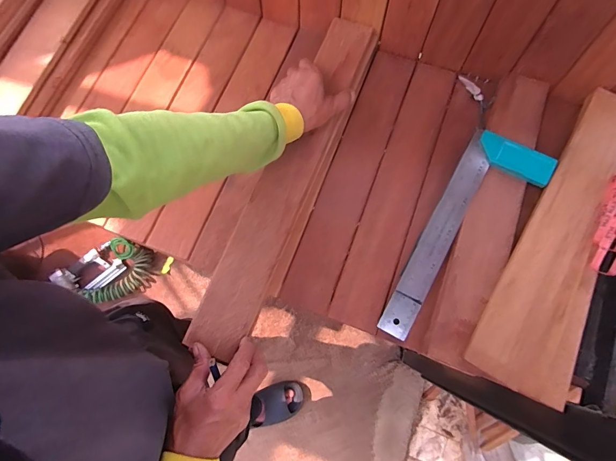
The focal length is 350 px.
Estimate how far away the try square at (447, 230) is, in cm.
44.7
